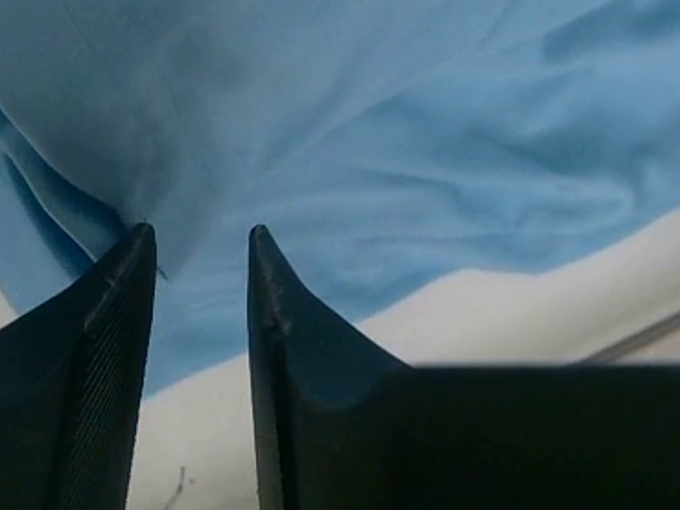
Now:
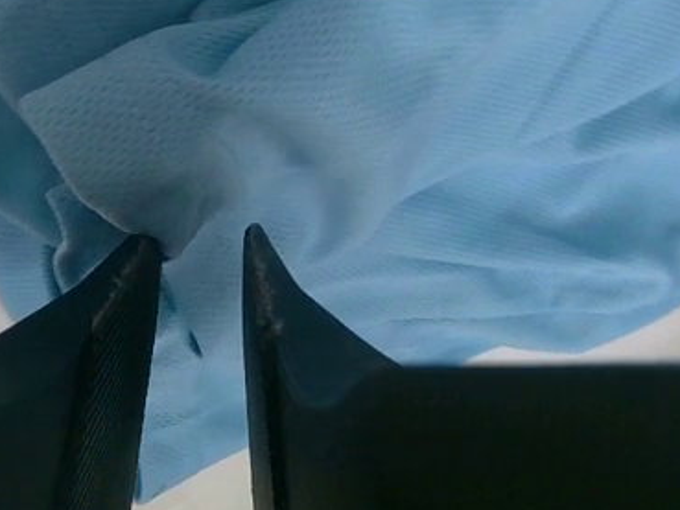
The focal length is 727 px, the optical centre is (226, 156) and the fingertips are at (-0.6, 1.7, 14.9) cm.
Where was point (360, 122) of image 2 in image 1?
[317, 26]
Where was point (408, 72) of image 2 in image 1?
out of view
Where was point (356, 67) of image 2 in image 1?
out of view
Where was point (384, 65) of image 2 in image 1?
out of view
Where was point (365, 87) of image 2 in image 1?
out of view
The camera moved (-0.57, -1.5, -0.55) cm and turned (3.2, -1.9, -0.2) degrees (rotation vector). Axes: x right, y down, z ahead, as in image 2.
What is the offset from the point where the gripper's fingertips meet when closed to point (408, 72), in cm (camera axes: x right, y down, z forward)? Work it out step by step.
Same point in image 1: out of view, so can't triangulate
Depth by eye: about 15.8 cm
Right of the camera = (x - centre x) * depth / focal length = (408 - 226) * 15.8 / 727 = 4.0 cm
Down from the camera = (y - centre y) * depth / focal length = (72 - 156) * 15.8 / 727 = -1.8 cm
From the fingertips = (right, down, depth) - fingertips = (4.0, -1.8, 15.8) - (-0.6, 1.7, 14.9) = (4.6, -3.5, 0.9) cm
Is that point where the fingertips would close? no
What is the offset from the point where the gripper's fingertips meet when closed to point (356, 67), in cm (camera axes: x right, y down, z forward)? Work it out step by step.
Same point in image 1: out of view, so can't triangulate
Depth by eye: about 14.9 cm
Right of the camera = (x - centre x) * depth / focal length = (356 - 226) * 14.9 / 727 = 2.7 cm
Down from the camera = (y - centre y) * depth / focal length = (67 - 156) * 14.9 / 727 = -1.8 cm
From the fingertips = (right, down, depth) - fingertips = (2.7, -1.8, 14.9) - (-0.6, 1.7, 14.9) = (3.3, -3.5, 0.0) cm
Is that point where the fingertips would close? no
